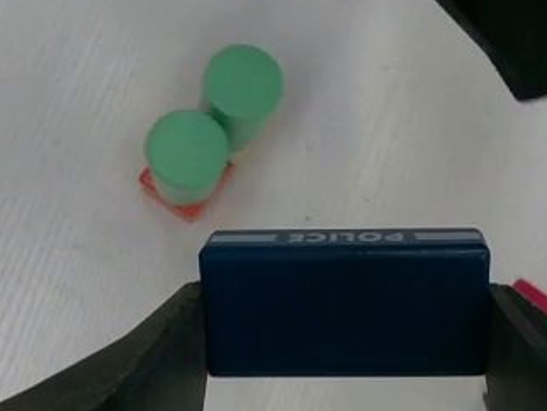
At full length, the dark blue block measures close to 58 millimeters.
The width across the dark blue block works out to 30 millimeters.
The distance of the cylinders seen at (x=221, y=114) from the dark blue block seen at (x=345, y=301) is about 132 millimeters.
